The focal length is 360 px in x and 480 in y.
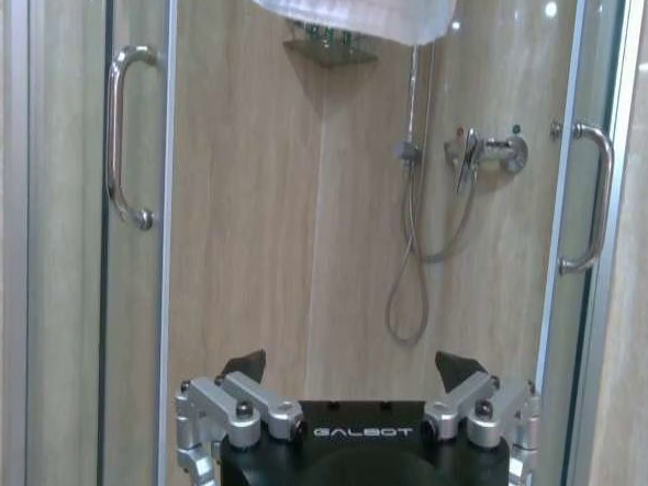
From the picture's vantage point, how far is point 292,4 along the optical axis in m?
0.300

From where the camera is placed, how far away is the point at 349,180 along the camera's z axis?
2.881 feet

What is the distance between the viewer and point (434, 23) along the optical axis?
297mm

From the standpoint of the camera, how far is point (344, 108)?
2.902 ft
